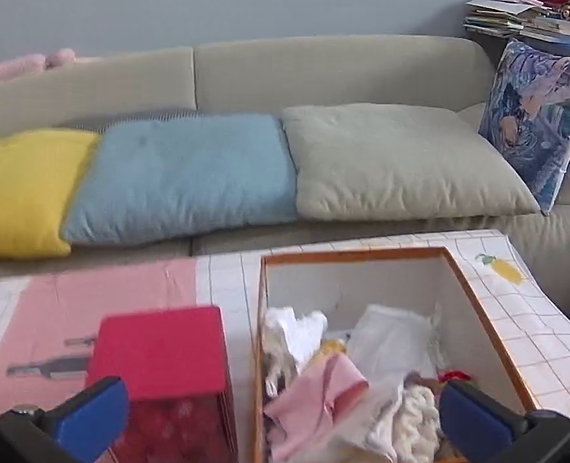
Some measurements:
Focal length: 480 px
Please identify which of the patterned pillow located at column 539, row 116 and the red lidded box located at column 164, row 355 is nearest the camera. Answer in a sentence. Of the patterned pillow located at column 539, row 116 and the red lidded box located at column 164, row 355, the shallower in depth is the red lidded box.
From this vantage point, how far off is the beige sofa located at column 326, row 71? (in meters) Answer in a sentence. The beige sofa located at column 326, row 71 has a depth from the camera of 1.422 meters.
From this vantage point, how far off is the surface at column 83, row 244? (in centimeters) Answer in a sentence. The z-distance from the camera to the surface at column 83, row 244 is 79.4 centimeters.
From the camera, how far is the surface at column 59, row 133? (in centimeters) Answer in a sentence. The estimated depth of the surface at column 59, row 133 from the camera is 106.0 centimeters.
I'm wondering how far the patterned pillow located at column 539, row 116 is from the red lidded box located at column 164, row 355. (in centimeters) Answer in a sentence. The patterned pillow located at column 539, row 116 lies at a distance from the red lidded box located at column 164, row 355 of about 88.3 centimeters.
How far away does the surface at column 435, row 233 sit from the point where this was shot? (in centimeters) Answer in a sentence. Seen from the camera, the surface at column 435, row 233 lies at a depth of 81.2 centimeters.
